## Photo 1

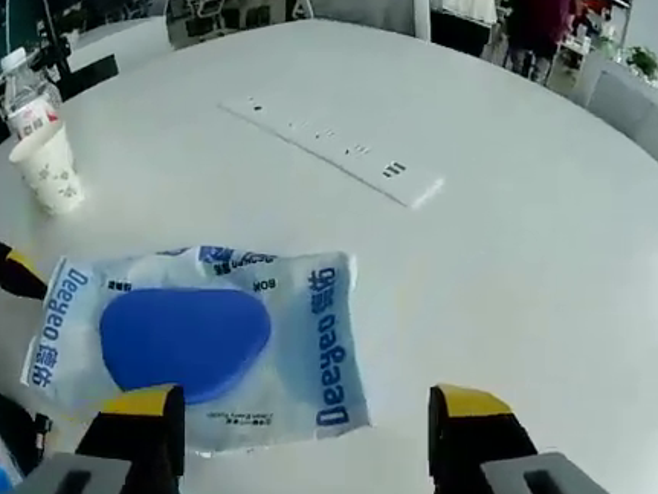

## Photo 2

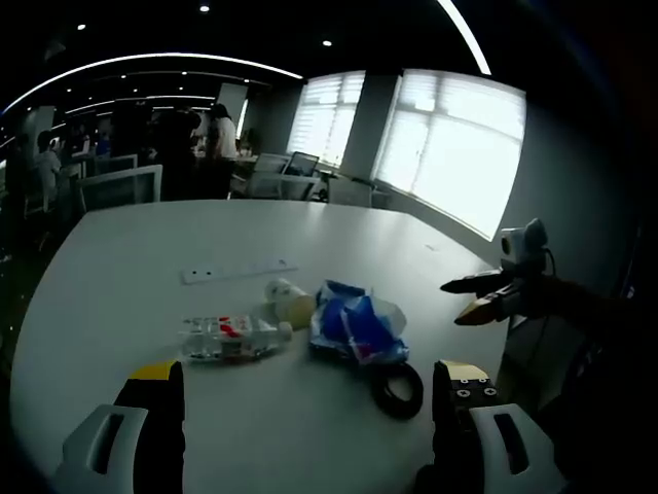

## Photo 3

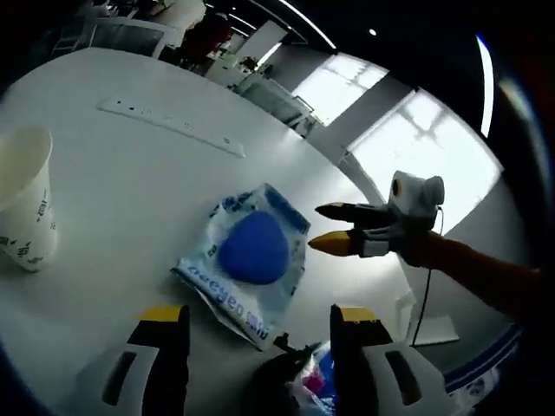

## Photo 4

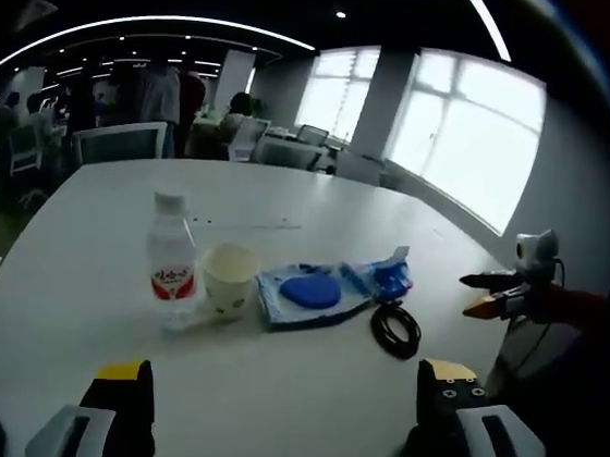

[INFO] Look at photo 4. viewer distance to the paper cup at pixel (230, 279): 27.0 cm.
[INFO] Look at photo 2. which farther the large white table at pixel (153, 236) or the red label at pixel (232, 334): The large white table.
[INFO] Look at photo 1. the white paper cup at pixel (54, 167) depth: 21.3 cm.
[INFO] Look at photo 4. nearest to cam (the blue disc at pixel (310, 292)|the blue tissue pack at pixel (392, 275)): The blue disc.
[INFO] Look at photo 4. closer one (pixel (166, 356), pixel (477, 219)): Pixel (166, 356).
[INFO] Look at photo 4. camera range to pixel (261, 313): 32.1 cm.
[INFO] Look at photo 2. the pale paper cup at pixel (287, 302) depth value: 37.2 cm.
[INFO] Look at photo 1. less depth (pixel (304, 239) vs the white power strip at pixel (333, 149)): Pixel (304, 239).
